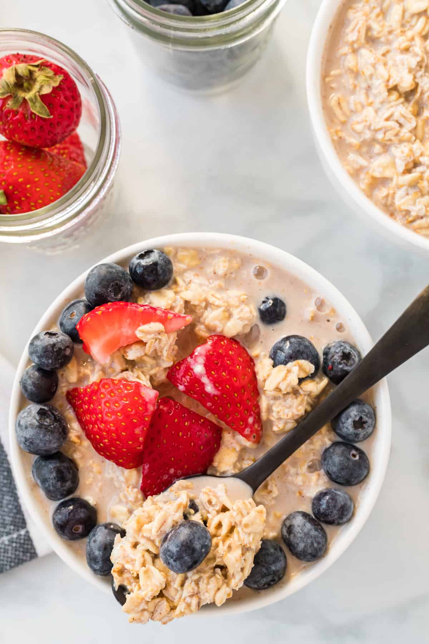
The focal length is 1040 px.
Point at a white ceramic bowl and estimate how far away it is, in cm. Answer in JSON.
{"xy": [354, 330], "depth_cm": 37.1}
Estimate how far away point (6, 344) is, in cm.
43.6
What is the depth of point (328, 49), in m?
0.379
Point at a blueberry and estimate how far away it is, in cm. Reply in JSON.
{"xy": [185, 546], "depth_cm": 32.7}
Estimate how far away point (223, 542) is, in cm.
33.8
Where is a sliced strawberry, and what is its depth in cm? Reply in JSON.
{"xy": [122, 326], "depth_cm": 35.3}
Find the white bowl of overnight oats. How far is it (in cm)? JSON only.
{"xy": [193, 413], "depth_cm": 36.4}
